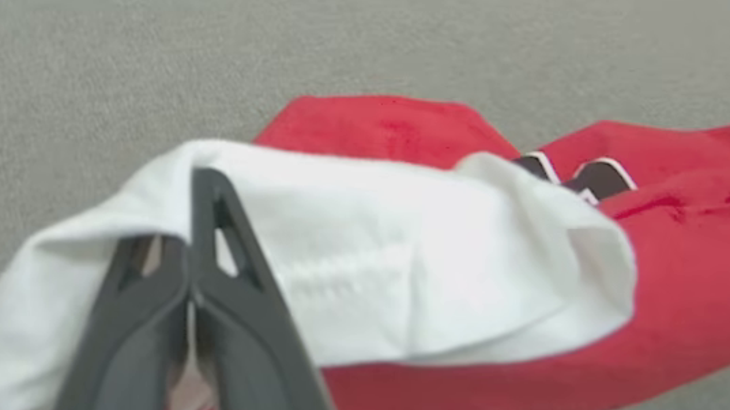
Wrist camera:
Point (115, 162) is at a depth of 0.303 m.
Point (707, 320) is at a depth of 0.210 m.
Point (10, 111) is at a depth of 0.307 m.
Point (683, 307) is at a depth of 0.206 m.
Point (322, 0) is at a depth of 0.442 m.
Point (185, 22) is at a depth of 0.392 m.
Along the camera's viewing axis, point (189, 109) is 0.339 m out.
